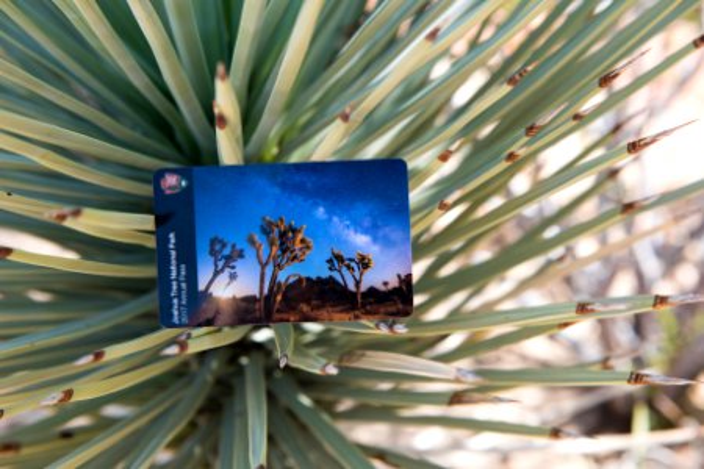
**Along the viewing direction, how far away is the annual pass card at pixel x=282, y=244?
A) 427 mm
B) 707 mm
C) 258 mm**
A) 427 mm

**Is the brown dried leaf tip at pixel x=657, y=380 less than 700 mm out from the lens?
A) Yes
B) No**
A) Yes

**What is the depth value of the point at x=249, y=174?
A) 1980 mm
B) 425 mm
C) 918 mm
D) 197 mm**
B) 425 mm

